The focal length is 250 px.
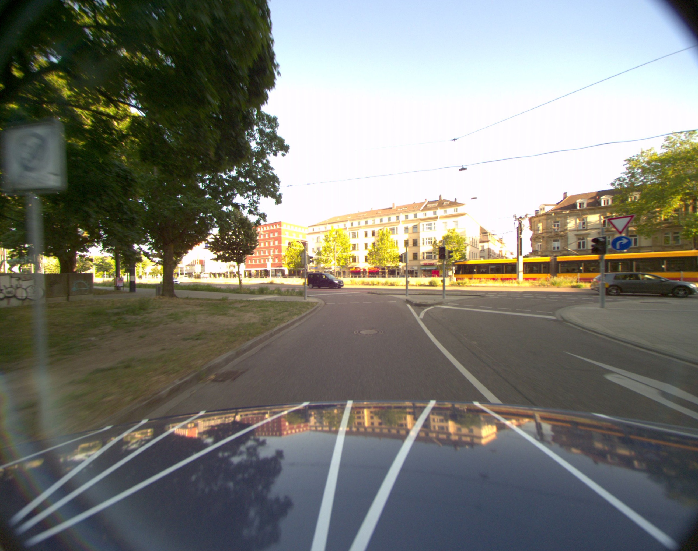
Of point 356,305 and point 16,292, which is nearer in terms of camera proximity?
point 16,292

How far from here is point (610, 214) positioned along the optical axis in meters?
43.5

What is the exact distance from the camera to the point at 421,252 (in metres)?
59.4

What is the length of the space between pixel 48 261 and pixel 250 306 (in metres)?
6.98

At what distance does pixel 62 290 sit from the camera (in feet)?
38.3

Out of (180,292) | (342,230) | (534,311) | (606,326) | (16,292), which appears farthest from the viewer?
(342,230)

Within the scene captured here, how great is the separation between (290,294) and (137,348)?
13.7 meters

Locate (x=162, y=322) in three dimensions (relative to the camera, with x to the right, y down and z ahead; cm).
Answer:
(-625, 147, 816)

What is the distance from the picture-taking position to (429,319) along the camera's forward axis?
8.75 m

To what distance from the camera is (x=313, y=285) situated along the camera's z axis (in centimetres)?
2758

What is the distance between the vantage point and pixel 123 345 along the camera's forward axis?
572 cm

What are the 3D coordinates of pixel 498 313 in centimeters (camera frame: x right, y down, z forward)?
(623, 146, 1032)

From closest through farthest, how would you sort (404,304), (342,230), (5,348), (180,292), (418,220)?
(5,348), (404,304), (180,292), (418,220), (342,230)

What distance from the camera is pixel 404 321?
8527 mm

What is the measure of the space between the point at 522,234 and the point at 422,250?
110 ft

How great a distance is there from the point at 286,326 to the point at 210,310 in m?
5.09

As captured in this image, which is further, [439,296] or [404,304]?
[439,296]

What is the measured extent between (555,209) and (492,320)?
2172 inches

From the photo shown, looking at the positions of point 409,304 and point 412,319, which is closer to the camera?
point 412,319

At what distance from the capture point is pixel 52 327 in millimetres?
6845

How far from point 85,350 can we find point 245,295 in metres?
14.2

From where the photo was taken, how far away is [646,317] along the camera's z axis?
346 inches

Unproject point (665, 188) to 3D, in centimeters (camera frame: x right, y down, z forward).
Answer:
(4099, -1164, 3188)
